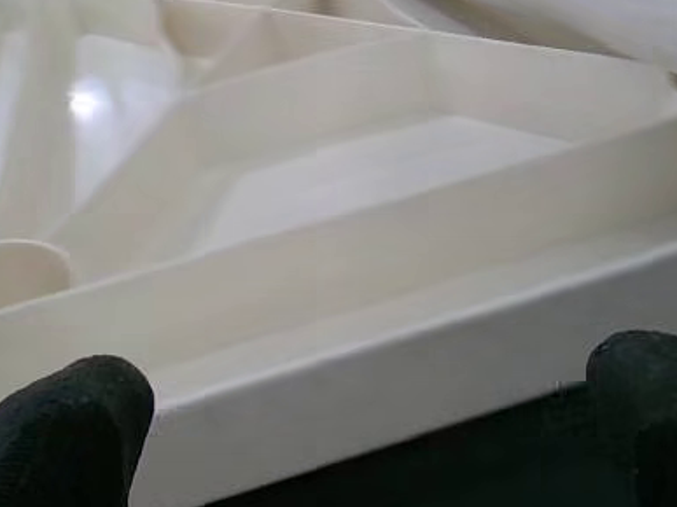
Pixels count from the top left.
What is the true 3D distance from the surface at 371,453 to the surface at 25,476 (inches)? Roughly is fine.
4 inches
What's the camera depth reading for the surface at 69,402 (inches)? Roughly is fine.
3 inches
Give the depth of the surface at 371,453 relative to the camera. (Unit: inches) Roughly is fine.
6 inches
